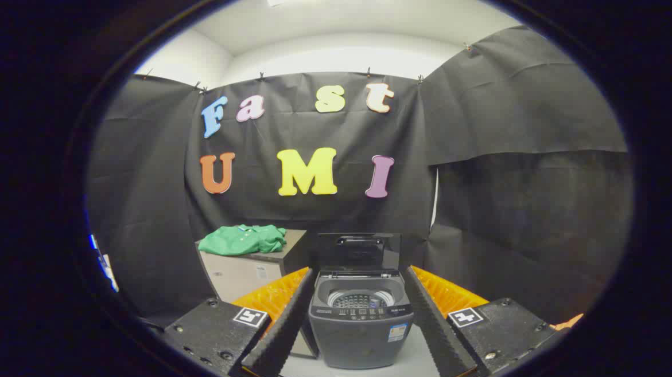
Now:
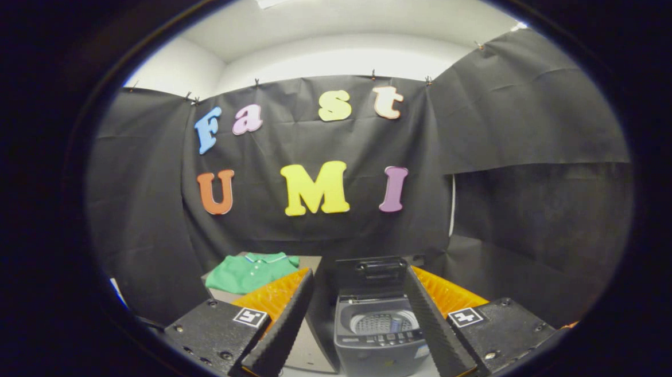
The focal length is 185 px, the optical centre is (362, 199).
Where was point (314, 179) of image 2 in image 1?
[306, 163]
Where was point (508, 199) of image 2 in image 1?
[486, 188]
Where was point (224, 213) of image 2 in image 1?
[222, 193]
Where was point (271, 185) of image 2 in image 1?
[267, 168]
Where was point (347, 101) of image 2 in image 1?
[342, 95]
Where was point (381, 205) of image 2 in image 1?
[367, 191]
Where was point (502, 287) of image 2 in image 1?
[481, 277]
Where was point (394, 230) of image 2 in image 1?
[379, 216]
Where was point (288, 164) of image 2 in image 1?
[285, 149]
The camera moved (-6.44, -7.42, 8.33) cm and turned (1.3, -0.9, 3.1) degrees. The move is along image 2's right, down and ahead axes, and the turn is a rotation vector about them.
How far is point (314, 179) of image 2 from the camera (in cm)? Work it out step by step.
In image 1: (306, 163)
Lens distortion: too large to triangulate
Depth ~ 96.3 cm
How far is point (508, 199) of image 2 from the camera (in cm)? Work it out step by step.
In image 1: (486, 188)
Lens distortion: too large to triangulate
Depth ~ 62.6 cm
